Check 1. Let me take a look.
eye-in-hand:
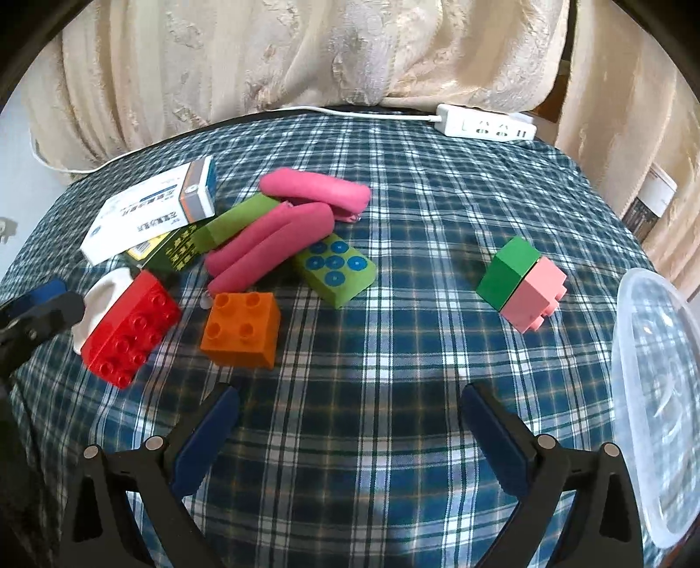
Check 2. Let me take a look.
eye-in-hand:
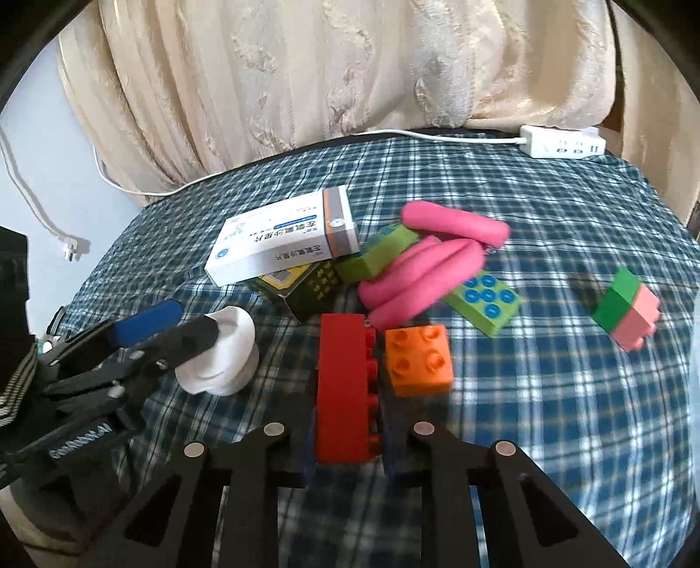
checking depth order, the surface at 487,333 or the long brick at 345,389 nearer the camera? The long brick at 345,389
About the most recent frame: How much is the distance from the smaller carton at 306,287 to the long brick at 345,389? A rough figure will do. 3 inches
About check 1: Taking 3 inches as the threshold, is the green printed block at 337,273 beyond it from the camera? Yes
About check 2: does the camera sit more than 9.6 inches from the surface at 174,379 No
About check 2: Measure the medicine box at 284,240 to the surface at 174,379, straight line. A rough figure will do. 5 inches
